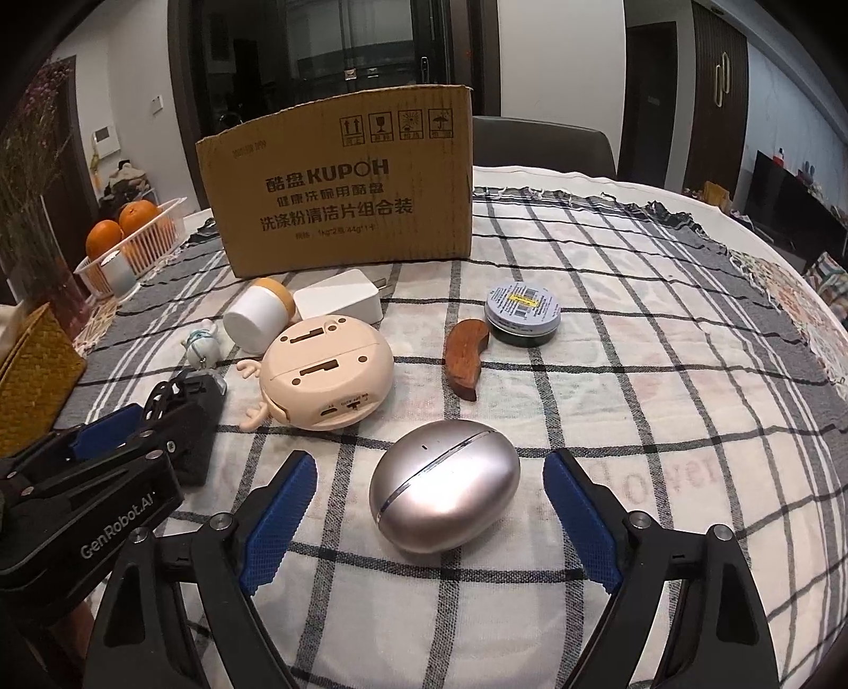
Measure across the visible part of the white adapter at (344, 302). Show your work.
Real span: about 5.4 cm
Endpoints: (301, 318), (379, 290)
Span in pixels = sqrt((379 - 301)^2 + (318 - 290)^2) = 83 px
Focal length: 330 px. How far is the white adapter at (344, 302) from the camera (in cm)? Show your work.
Distance = focal length * real span / span in pixels = 330 * 5.4 / 83 = 21.5 cm
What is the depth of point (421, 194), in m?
0.23
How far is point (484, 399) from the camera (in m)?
0.17
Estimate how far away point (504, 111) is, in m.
1.05
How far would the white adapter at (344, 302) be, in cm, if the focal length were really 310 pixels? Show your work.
Distance = focal length * real span / span in pixels = 310 * 5.4 / 83 = 20.2 cm
